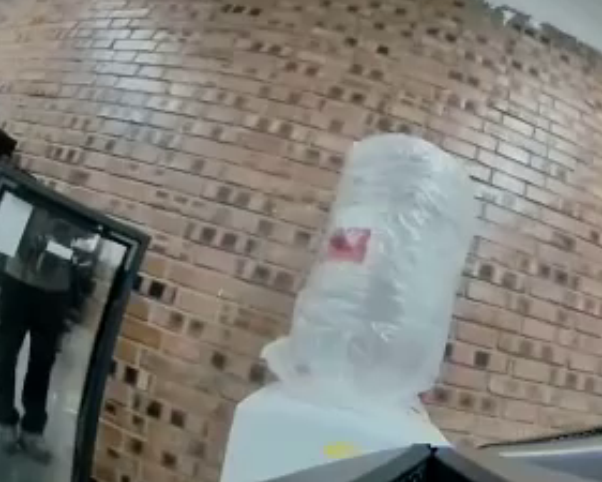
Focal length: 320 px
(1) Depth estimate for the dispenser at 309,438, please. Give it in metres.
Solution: 0.354 m
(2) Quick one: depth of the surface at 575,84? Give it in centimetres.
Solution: 91.1 cm
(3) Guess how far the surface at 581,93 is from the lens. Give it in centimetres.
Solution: 89.6 cm
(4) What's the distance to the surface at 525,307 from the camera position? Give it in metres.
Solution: 0.711 m
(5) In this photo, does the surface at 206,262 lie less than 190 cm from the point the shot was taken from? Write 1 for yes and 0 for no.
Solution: 1
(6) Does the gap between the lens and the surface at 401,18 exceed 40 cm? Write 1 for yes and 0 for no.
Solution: 1
